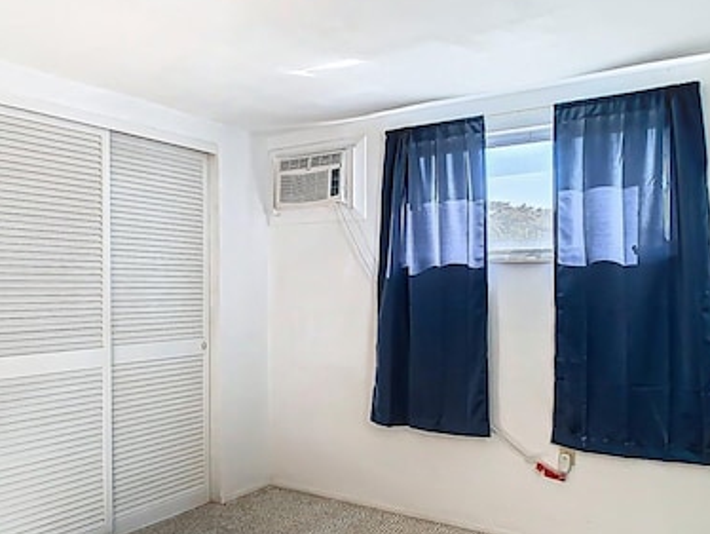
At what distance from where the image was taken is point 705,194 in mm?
3036

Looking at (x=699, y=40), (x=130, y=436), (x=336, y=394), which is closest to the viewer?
(x=699, y=40)

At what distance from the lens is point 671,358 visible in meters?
3.08

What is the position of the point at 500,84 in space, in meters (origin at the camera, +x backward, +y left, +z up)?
(-3.36, -0.68, 0.86)

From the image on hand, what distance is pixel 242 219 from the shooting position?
164 inches

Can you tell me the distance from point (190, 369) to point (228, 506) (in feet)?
2.74

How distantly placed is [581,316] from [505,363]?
0.46 meters

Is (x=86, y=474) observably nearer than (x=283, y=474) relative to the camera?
Yes

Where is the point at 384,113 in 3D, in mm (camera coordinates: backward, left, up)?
(-3882, -154, 854)

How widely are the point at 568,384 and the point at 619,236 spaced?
2.38 ft

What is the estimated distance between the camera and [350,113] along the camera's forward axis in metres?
3.84

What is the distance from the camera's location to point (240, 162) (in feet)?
13.7

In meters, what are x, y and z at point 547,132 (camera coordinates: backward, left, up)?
(-3.47, -0.93, 0.65)

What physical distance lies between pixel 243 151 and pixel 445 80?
1.47 m

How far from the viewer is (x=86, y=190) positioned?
321 centimetres

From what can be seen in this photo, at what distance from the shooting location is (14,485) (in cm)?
282

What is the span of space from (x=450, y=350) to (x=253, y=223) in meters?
1.50

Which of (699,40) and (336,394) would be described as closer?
(699,40)

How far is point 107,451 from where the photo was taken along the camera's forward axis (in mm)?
3274

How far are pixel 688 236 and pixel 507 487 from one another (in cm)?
148

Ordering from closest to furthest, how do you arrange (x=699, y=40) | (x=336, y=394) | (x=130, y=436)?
(x=699, y=40) < (x=130, y=436) < (x=336, y=394)

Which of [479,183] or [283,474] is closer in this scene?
[479,183]

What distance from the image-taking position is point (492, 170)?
360 cm
